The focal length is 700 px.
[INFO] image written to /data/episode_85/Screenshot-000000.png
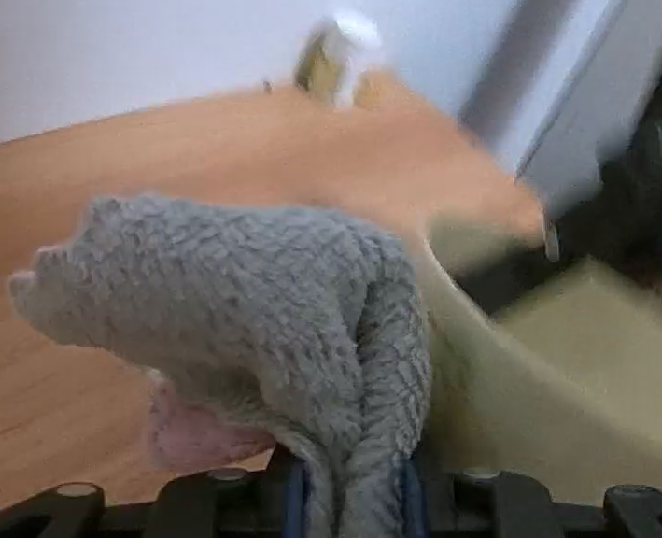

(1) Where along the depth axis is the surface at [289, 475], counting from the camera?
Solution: 112 millimetres
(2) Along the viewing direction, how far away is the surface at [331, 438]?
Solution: 120 millimetres
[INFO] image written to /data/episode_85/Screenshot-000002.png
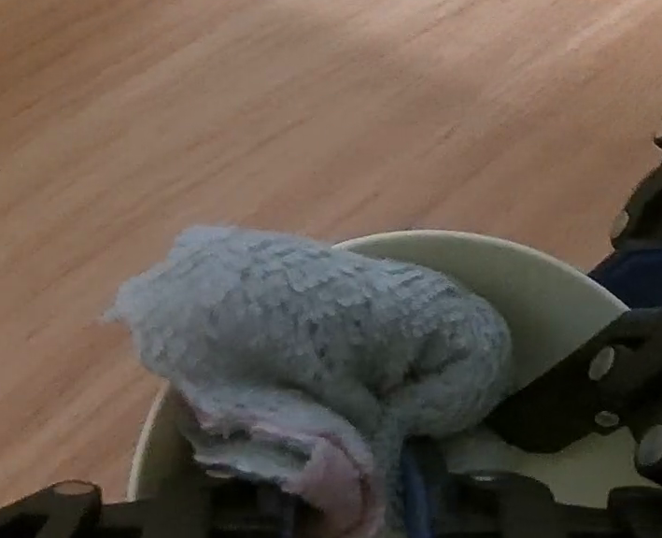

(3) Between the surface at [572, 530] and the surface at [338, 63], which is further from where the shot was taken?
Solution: The surface at [338, 63]
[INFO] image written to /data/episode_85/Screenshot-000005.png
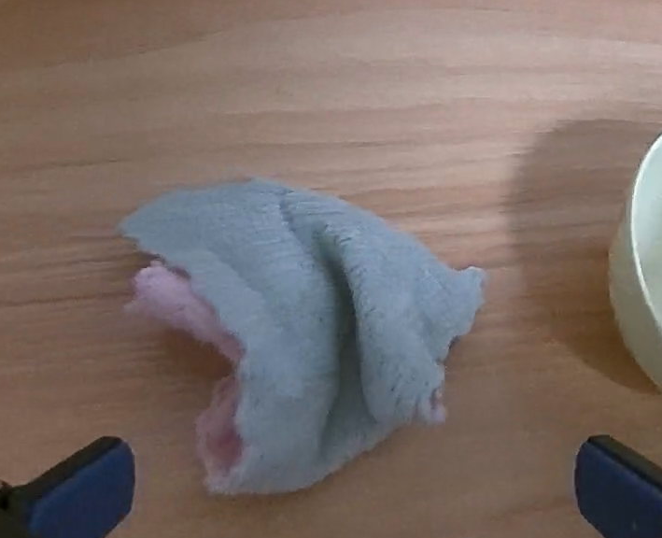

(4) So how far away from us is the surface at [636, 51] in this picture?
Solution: 341 millimetres
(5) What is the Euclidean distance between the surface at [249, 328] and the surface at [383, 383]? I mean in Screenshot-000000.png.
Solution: 27 millimetres
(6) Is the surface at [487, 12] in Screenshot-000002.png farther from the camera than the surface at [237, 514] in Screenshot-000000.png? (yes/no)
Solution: Yes
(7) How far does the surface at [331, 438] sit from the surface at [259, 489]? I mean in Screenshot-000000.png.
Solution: 17 millimetres
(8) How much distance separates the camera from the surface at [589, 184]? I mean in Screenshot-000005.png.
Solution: 310 millimetres
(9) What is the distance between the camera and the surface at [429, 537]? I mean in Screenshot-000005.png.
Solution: 249 millimetres
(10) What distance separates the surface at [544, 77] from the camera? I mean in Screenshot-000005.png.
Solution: 328 millimetres
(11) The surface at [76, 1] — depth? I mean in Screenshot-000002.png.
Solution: 454 millimetres
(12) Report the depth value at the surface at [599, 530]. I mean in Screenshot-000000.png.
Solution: 92 millimetres
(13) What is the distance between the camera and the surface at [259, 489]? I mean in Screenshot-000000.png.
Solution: 108 millimetres
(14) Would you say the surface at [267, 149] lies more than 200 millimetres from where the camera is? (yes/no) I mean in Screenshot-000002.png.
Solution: Yes
